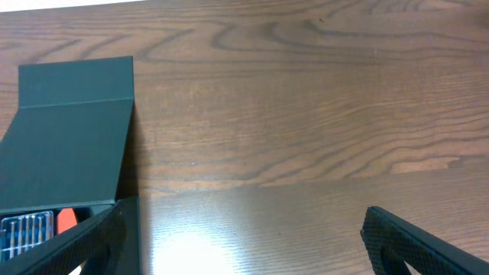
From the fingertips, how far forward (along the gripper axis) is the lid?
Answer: 27.5 cm
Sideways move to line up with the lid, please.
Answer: left 28.3 cm
